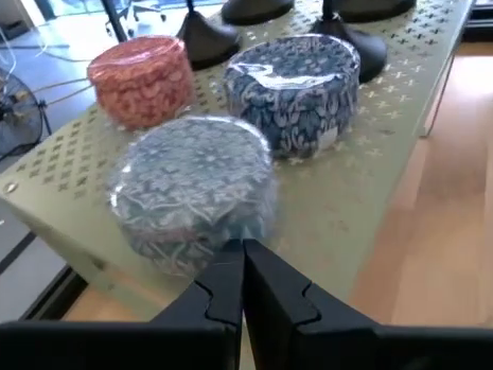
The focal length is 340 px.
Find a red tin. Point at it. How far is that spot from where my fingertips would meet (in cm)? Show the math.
Where the fingertips would meet: pixel (239, 254), depth ≈ 11.0 cm
Red tin: pixel (143, 77), depth ≈ 18.9 cm
Ahead = object depth - fingertip depth = 18.9 - 11.0 = 7.9 cm
Right of the fingertips ≈ -4.6 cm
Down from the fingertips ≈ -8.3 cm
Total distance = √(ahead² + right² + down²) = √(7.9² + (-4.6)² + (-8.3)²) = 12.3 cm
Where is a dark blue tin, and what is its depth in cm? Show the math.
Pixel: (296, 90)
Opposite edges: (225, 95), (357, 95)
Apparent size = 357 - 225 = 132 px
Actual size ≈ 5.8 cm
Depth = focal length × actual size / apparent size = 340 × 5.8 / 132 = 14.9 cm
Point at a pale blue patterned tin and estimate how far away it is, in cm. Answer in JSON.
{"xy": [195, 191], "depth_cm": 10.8}
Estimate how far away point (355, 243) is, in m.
0.127
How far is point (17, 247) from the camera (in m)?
1.584
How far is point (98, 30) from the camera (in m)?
3.485
